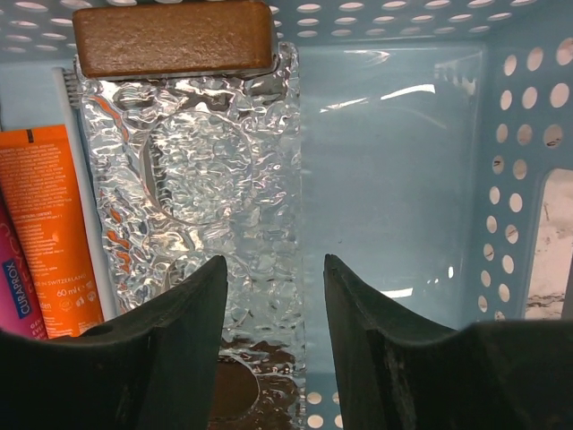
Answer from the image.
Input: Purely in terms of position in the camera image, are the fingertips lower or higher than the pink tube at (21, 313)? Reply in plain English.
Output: The fingertips are higher in the camera image.
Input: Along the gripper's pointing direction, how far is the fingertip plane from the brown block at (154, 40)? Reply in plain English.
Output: The along-axis distance from the fingertips to the brown block at (154, 40) works out to 2.4 cm.
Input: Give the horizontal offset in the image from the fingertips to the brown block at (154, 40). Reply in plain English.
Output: The TCP must translate sideways to align with the brown block at (154, 40), by 3.3 cm left.
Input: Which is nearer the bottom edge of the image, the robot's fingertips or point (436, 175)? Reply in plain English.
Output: The robot's fingertips are closer to the bottom edge than point (436, 175).
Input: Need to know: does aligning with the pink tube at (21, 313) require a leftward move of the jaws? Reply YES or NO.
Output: YES.
